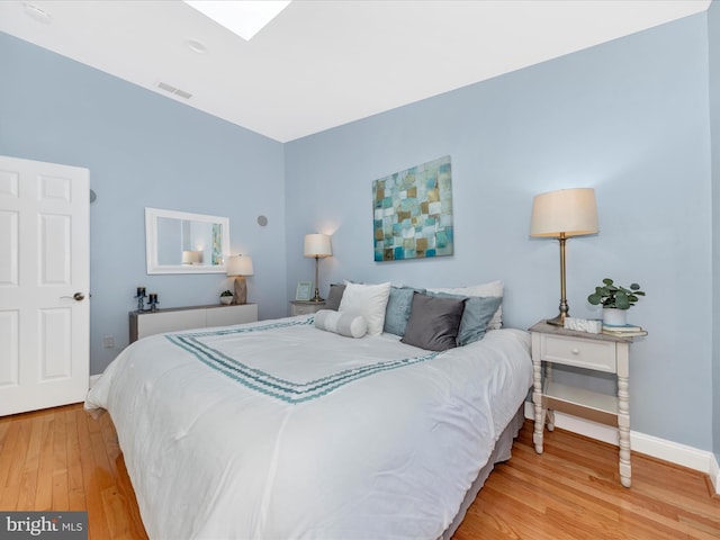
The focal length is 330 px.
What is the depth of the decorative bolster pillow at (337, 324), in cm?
230.9
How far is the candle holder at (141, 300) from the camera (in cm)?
321.9
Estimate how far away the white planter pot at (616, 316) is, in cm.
185.5
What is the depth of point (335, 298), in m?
2.871
